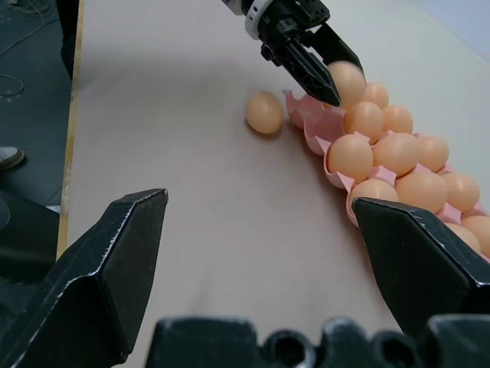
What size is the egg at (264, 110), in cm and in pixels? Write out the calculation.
Physical size ~ 4.5 cm
Edges: (264, 91), (264, 133)
Size in the image = 133 - 91 = 42 px
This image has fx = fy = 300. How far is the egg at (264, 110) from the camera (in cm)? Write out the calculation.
Depth = focal length * physical size / size in the image = 300 * 4.5 / 42 = 32.1 cm
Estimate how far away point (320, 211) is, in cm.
27.4
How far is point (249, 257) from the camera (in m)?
0.226
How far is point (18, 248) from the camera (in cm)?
36.6
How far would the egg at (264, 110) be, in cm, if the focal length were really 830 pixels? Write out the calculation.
Depth = focal length * physical size / size in the image = 830 * 4.5 / 42 = 88.9 cm
